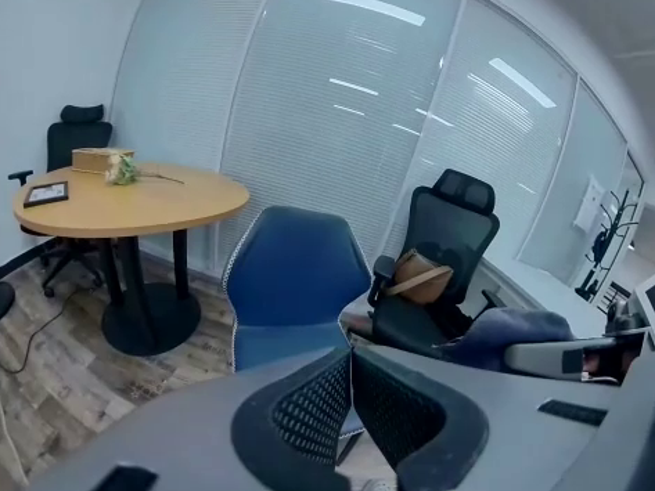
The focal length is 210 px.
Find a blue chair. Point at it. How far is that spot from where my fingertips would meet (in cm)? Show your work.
Where the fingertips would meet: pixel (360, 341), depth ≈ 11.0 cm
Blue chair: pixel (297, 284), depth ≈ 60.9 cm
Ahead = object depth - fingertip depth = 60.9 - 11.0 = 49.9 cm
Right of the fingertips ≈ -15.4 cm
Down from the fingertips ≈ 6.3 cm
Distance = √(ahead² + right² + down²) = √(49.9² + (-15.4)² + 6.3²) = 52.6 cm
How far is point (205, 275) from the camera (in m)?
1.296
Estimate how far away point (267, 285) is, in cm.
56.8
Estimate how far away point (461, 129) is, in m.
1.017
